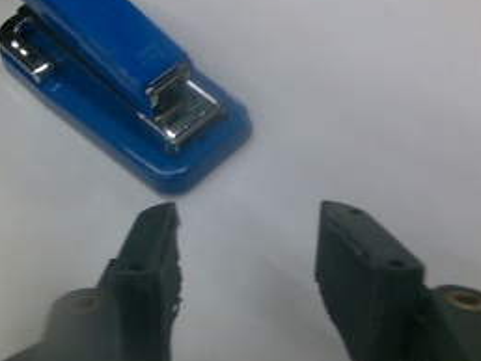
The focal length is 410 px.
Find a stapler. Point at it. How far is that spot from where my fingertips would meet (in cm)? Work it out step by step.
Where the fingertips would meet: pixel (243, 241), depth ≈ 11.2 cm
Stapler: pixel (88, 51), depth ≈ 14.9 cm
Ahead = object depth - fingertip depth = 14.9 - 11.2 = 3.7 cm
Right of the fingertips ≈ -5.4 cm
Down from the fingertips ≈ -6.8 cm
Distance = √(ahead² + right² + down²) = √(3.7² + (-5.4)² + (-6.8)²) = 9.4 cm
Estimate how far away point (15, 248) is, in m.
0.149
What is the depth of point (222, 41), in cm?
19.0
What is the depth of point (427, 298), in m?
0.070
